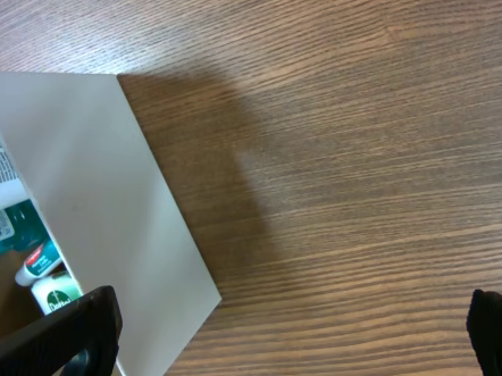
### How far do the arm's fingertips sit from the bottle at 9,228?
Close to 0.263 m.

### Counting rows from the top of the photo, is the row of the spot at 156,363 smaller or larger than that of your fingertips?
The row number is larger for the spot at 156,363.

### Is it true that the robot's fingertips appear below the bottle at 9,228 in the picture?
Yes.

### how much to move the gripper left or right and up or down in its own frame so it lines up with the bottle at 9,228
You'd move 0.208 m to the left and 0.073 m down.

